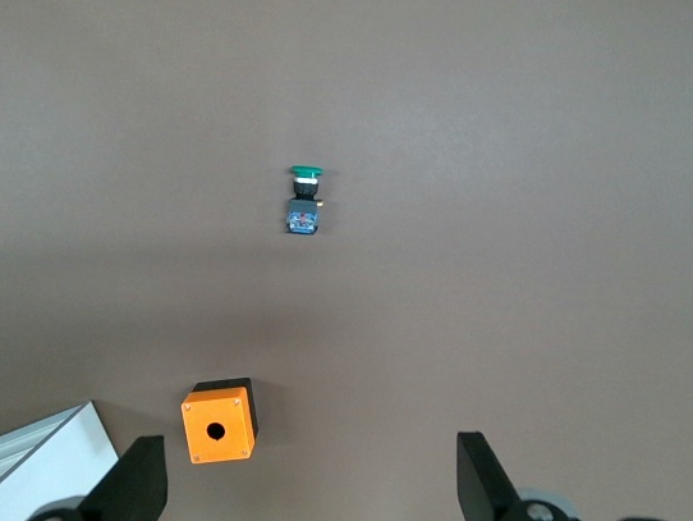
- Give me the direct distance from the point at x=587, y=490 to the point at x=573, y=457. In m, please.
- Just about 0.055 m.
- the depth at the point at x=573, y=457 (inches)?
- It's about 26.0 in away.
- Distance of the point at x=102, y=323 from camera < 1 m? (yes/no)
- Yes
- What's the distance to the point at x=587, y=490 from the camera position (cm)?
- Estimated at 66.8 cm.
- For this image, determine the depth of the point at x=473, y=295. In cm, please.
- It's 62.5 cm away.
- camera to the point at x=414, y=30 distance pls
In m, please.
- The point at x=414, y=30 sits about 0.575 m away.
